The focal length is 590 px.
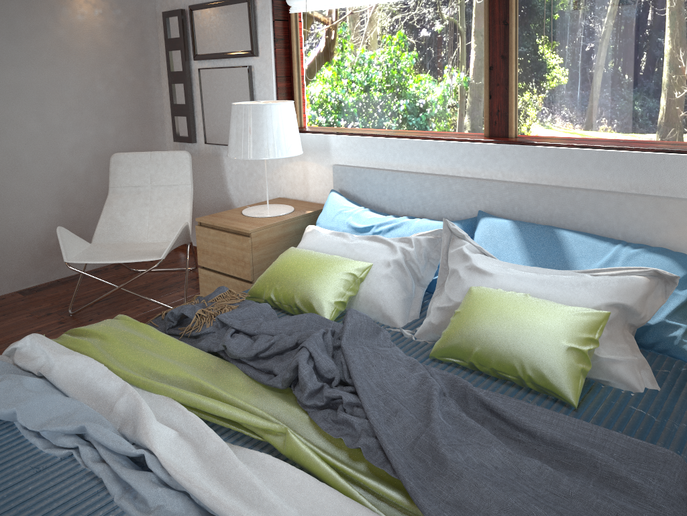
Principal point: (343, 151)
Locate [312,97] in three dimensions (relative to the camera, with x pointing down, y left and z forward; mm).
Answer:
(-322, 181, 3462)

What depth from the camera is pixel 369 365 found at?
5.16 feet

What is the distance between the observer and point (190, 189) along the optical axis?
141 inches

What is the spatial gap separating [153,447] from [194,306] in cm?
79

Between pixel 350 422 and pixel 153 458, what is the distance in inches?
18.1

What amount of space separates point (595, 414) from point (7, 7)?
357 cm

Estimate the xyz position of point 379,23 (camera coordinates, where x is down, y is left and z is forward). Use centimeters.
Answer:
(-67, -19, 309)

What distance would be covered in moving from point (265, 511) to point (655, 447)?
2.80 feet

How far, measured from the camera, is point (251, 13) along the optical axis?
345 centimetres

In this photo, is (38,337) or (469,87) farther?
(469,87)

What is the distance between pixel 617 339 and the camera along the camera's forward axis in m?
1.82

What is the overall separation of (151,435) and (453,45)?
82.7 inches

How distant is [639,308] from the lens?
73.1 inches

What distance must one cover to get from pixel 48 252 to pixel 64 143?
2.27ft

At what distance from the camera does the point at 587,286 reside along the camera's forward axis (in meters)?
1.86

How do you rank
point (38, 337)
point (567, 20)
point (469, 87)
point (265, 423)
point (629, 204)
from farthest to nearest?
1. point (469, 87)
2. point (567, 20)
3. point (629, 204)
4. point (38, 337)
5. point (265, 423)

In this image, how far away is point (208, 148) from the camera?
396cm

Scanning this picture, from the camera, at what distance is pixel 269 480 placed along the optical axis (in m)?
1.31

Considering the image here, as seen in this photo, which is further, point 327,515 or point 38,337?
point 38,337

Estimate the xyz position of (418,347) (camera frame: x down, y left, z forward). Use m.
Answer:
(0.67, -0.26, 2.00)

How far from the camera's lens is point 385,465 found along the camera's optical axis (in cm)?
125

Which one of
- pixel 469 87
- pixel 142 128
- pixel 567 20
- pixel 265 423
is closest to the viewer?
pixel 265 423

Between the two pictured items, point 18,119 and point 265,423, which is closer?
point 265,423
